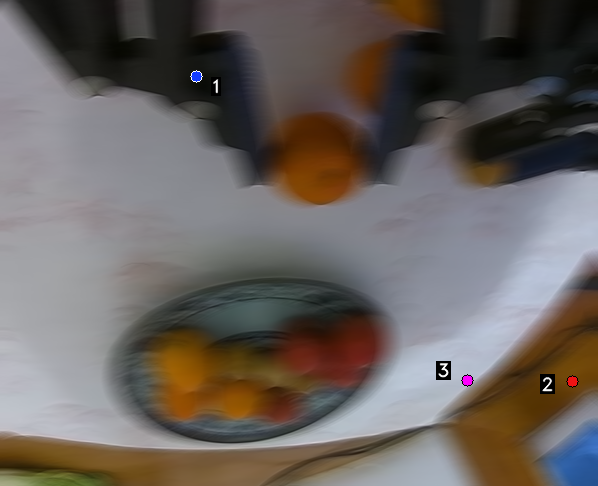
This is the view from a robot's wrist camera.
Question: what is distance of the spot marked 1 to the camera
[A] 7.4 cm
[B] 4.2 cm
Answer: A

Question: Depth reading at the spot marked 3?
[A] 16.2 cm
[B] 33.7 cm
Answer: B

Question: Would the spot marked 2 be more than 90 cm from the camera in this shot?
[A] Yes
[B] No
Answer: B

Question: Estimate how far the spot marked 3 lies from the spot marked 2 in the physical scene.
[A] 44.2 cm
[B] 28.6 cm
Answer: B

